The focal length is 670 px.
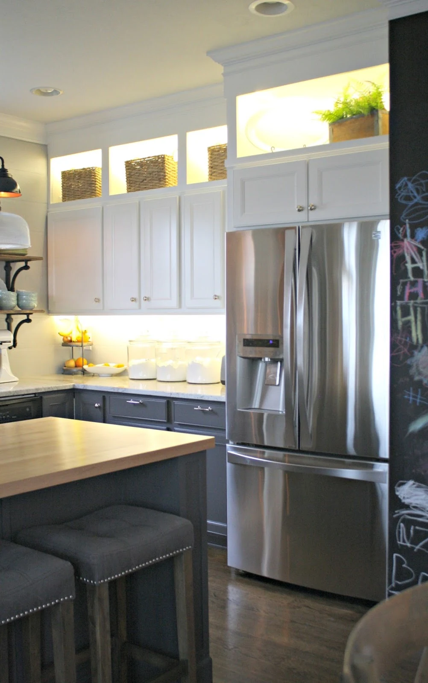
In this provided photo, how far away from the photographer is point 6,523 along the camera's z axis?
212 centimetres

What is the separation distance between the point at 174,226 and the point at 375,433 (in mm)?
2078

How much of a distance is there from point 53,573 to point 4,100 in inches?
143

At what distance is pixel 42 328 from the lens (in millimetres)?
5211

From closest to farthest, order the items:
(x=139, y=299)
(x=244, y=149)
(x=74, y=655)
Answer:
(x=74, y=655) → (x=244, y=149) → (x=139, y=299)

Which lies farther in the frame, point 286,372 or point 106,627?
point 286,372

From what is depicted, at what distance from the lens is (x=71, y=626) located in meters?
1.85

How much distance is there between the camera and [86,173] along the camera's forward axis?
4.98 meters

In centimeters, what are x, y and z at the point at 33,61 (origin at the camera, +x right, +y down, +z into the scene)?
(-102, -159, 382)

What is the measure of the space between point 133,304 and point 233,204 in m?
1.33

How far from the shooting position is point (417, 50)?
9.53 ft

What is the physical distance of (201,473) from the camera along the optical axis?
2471 millimetres

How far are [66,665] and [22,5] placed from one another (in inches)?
111

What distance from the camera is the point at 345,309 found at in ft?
10.4

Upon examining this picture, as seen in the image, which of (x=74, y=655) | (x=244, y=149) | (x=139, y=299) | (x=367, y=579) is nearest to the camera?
(x=74, y=655)

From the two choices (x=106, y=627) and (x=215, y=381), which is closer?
(x=106, y=627)

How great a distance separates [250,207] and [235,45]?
34.8 inches

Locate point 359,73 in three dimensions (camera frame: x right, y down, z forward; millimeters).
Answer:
(737, -1360, 3414)

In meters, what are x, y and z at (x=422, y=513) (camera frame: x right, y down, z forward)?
(0.91, 0.75, 2.95)

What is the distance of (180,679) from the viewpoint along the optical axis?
235 centimetres

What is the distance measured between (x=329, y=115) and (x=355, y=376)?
1360mm

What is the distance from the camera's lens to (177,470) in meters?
2.40

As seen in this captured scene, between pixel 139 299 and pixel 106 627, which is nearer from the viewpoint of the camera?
pixel 106 627
